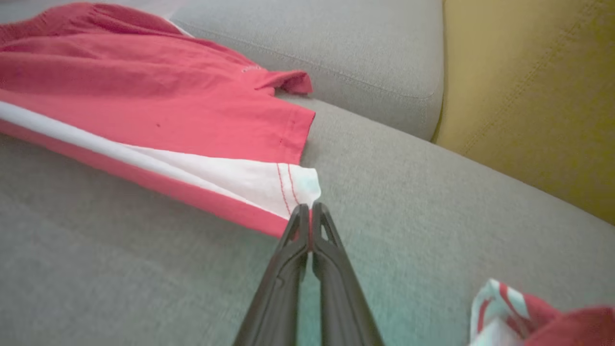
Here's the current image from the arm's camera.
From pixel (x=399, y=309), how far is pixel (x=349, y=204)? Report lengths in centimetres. 7.2 centimetres
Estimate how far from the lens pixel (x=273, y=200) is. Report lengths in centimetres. 12.6 centimetres
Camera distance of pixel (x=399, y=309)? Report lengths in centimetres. 13.1 centimetres
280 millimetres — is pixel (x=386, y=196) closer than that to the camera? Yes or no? Yes
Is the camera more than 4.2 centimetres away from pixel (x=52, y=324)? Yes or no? Yes
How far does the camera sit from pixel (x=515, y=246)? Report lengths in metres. 0.176 metres
